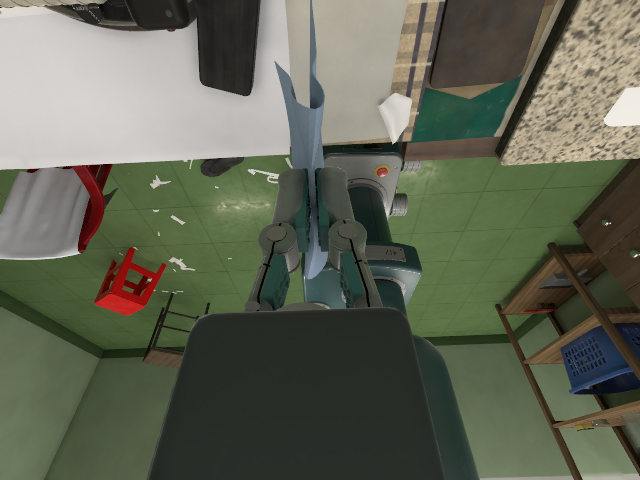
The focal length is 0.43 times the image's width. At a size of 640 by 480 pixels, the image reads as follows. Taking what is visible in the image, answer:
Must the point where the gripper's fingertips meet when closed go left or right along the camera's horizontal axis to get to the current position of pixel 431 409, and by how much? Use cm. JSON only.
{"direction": "right", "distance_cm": 2.2}

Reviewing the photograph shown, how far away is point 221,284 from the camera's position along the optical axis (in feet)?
7.404

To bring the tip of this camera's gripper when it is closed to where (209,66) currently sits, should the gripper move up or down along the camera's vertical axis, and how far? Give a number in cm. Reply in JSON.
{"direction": "up", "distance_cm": 20.0}

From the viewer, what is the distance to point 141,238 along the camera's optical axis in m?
1.824

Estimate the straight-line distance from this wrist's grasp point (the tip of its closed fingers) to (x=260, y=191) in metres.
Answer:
1.489

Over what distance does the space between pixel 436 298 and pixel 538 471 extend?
5.375ft

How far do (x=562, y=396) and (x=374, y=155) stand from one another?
2976mm

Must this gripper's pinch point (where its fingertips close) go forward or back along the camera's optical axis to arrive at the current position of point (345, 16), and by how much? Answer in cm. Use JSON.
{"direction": "forward", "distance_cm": 22.8}

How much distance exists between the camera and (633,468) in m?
1.908

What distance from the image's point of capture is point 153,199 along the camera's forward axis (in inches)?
62.23

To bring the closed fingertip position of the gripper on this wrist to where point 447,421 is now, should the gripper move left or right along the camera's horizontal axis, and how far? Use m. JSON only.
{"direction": "right", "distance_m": 0.025}

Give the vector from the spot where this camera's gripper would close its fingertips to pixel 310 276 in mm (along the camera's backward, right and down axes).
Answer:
(-26, -2, 36)

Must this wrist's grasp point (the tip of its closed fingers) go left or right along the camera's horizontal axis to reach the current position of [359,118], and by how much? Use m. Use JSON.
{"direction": "right", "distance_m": 0.064}

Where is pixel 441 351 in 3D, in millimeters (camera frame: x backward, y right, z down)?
(-3059, 1296, 1189)

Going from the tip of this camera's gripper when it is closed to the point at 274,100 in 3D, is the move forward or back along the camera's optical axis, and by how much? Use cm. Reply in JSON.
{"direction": "forward", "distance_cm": 30.0}

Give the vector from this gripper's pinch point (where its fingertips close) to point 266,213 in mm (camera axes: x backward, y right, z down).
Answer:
(-1560, -310, -138)

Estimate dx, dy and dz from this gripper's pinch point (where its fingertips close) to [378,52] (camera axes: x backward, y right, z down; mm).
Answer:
(-257, 79, -229)

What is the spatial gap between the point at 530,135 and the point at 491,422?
120.76 inches

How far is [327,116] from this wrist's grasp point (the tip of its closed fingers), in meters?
0.365

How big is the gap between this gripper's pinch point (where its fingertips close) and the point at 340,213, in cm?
2.2
